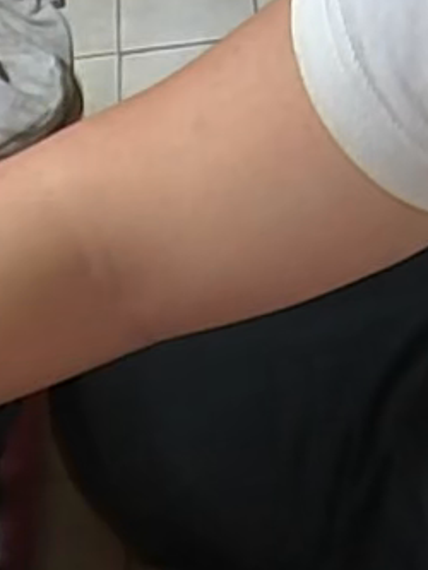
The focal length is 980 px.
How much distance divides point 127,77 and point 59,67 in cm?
9.9

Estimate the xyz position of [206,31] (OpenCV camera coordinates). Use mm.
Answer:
(-12, -383, 1474)

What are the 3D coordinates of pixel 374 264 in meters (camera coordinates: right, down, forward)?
(0.055, -0.007, 0.337)

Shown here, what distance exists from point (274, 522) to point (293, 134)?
36.1 centimetres

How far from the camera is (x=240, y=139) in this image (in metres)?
0.310

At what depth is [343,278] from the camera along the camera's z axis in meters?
0.343

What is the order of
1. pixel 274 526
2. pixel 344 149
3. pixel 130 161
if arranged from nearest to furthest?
pixel 344 149
pixel 130 161
pixel 274 526

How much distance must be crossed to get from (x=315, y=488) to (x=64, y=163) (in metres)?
0.311

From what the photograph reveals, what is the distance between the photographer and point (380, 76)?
0.927ft

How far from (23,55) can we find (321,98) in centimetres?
118.5

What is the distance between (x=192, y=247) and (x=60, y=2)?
4.084ft

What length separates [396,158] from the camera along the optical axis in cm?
29.0

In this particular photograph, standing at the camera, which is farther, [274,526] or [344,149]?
[274,526]

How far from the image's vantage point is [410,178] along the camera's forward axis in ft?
0.968

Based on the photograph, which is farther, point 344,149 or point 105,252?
point 105,252

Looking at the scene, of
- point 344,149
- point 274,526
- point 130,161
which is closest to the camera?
point 344,149

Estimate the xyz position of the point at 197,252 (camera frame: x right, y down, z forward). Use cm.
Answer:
(-0.5, -1.1, 33.1)

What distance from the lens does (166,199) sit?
1.063ft

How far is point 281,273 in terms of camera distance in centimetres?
33.5

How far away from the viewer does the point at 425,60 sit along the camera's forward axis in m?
0.274

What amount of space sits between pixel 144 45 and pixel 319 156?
120.6cm

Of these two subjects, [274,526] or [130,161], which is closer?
[130,161]

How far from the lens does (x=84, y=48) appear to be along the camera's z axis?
4.758 feet
